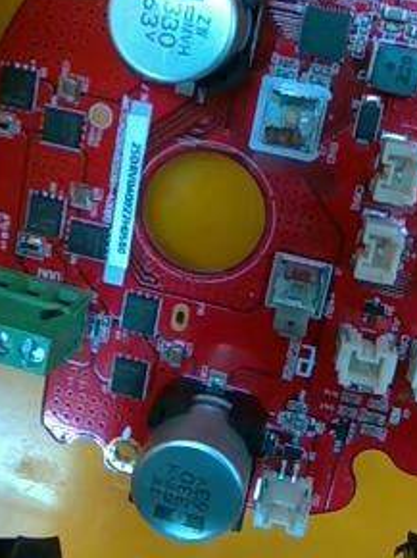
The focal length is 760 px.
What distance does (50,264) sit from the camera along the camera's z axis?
119 mm

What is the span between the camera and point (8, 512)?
139 mm

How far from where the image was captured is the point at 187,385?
0.12 m

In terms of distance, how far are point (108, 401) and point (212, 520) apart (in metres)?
0.03

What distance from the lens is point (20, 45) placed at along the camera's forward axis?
10.9 centimetres

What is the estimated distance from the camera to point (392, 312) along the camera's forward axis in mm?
111

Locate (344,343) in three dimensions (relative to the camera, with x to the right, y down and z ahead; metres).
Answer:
(0.019, 0.009, 0.107)

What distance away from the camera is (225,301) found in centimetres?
11.6

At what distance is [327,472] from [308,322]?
0.083 feet

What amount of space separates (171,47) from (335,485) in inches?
2.87

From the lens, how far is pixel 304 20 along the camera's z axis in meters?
0.10

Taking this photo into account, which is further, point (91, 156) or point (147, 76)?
point (91, 156)

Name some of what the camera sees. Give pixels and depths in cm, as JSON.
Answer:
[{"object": "round red circuit board", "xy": [277, 204], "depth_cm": 10.9}]

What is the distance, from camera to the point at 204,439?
10.7 centimetres

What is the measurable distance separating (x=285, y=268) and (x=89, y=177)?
0.03 meters

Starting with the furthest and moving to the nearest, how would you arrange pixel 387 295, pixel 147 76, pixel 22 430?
pixel 22 430 → pixel 387 295 → pixel 147 76

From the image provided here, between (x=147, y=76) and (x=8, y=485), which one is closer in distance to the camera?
(x=147, y=76)

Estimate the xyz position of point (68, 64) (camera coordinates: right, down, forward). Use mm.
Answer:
(-20, -31, 108)
